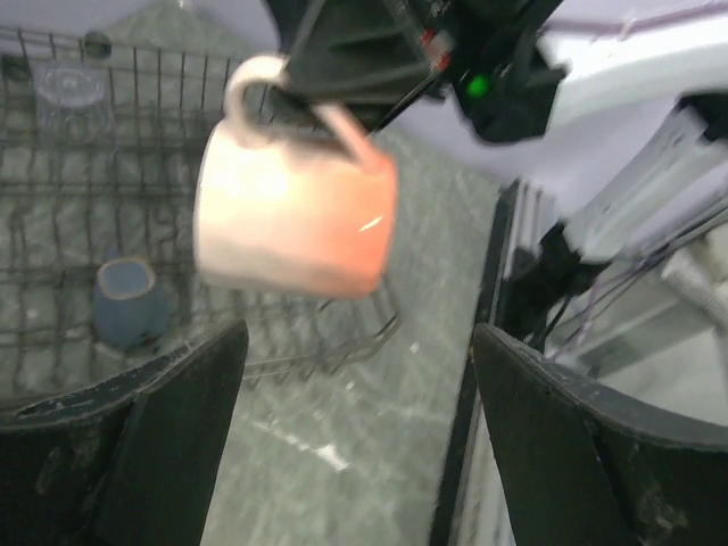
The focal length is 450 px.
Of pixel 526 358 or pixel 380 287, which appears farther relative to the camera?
pixel 380 287

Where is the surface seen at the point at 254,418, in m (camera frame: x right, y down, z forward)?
(-0.112, 0.147, 0.459)

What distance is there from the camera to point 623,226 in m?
0.52

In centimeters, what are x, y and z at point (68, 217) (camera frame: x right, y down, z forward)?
(-34.0, -6.7, 51.1)

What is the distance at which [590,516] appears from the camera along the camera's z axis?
7.6 cm

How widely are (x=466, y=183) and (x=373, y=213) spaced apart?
650mm

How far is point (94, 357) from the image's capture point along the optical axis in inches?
17.25

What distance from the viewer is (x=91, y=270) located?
48.5 centimetres

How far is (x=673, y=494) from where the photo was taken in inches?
2.19

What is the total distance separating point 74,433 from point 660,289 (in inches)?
40.90

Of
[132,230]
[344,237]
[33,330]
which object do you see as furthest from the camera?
[132,230]

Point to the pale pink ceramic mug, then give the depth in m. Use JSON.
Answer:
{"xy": [297, 222], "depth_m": 0.206}

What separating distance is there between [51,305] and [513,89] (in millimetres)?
474

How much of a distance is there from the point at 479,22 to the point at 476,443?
0.44 m

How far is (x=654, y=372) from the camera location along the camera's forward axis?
788 mm

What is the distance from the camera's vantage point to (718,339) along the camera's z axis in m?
0.86

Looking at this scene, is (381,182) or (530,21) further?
(530,21)

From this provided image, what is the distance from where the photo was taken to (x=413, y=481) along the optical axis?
479mm
